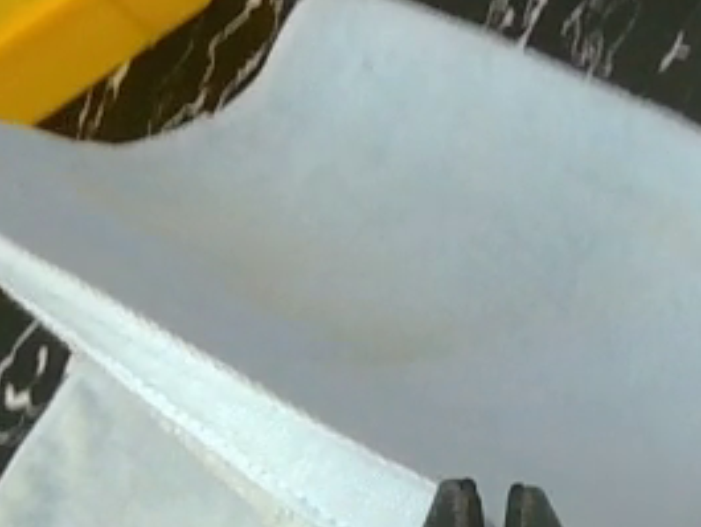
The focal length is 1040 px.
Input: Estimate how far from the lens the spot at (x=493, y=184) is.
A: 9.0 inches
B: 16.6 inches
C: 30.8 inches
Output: B
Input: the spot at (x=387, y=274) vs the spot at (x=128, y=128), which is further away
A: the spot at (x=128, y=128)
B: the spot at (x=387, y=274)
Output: A
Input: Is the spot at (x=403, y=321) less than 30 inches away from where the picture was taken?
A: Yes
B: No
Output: A
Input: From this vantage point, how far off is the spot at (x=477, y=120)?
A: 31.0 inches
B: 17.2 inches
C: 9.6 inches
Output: B
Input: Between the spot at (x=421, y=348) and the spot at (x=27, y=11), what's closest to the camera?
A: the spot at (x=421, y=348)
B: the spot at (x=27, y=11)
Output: A
